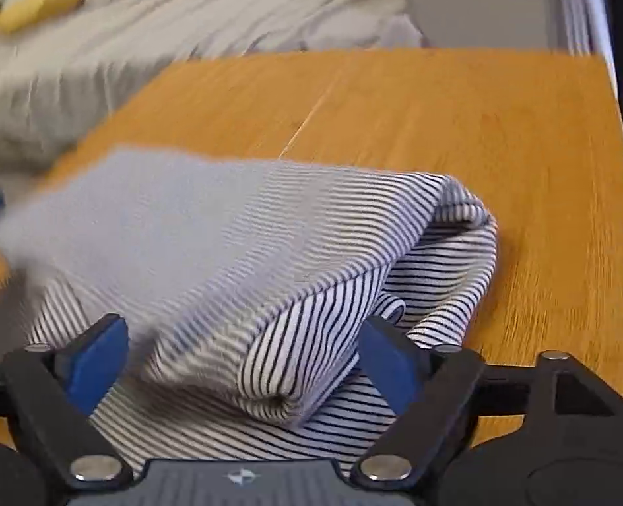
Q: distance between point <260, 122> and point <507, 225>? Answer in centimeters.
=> About 24.2 cm
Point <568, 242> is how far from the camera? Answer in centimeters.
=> About 25.7 cm
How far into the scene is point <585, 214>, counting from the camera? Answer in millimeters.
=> About 267 mm
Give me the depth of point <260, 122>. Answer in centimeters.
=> About 42.7 cm
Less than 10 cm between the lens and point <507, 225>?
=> No
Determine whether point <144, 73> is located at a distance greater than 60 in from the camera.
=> No
